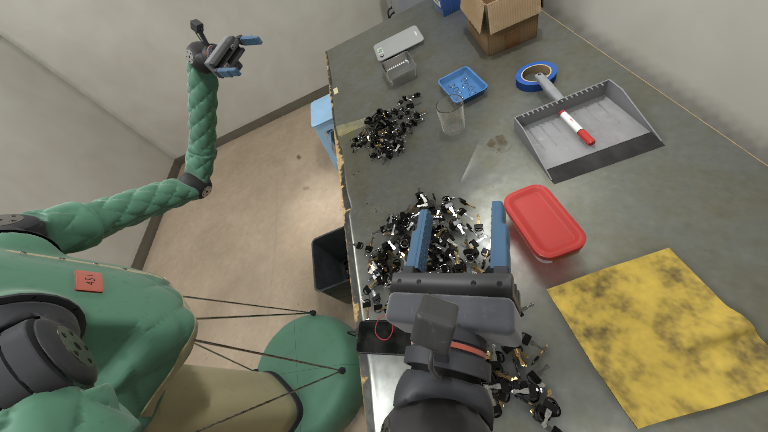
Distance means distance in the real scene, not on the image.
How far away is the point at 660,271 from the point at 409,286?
543mm

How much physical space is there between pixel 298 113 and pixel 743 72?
2.941 metres

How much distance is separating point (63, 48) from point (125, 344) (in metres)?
3.076

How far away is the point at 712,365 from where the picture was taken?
0.424 metres

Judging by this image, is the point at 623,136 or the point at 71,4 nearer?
the point at 623,136

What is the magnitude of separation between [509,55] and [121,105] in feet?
11.120

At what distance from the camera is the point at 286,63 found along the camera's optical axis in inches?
101.39

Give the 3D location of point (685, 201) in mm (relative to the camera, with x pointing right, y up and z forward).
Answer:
(604, 29, 554)

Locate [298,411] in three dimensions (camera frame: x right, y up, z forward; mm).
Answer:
(-345, -790, 1117)

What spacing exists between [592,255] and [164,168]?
12.350ft

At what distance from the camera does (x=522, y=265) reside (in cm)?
60.0

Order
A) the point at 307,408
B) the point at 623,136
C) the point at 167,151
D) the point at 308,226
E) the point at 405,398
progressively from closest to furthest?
the point at 405,398 → the point at 623,136 → the point at 307,408 → the point at 308,226 → the point at 167,151

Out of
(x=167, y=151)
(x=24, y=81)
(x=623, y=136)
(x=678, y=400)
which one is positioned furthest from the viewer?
(x=167, y=151)

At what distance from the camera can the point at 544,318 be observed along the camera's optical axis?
0.536 metres

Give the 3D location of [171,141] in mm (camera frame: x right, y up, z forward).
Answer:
(-2300, 806, 2990)

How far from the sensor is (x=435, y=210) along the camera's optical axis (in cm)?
74.0

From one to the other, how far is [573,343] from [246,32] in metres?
2.963

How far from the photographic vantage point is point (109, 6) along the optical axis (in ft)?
6.747

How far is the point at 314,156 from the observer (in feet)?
7.863

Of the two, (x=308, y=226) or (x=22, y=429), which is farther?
(x=308, y=226)

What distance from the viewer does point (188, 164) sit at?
3.454 feet

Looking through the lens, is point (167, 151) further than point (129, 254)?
Yes

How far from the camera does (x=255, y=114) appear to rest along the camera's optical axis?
2.914 m
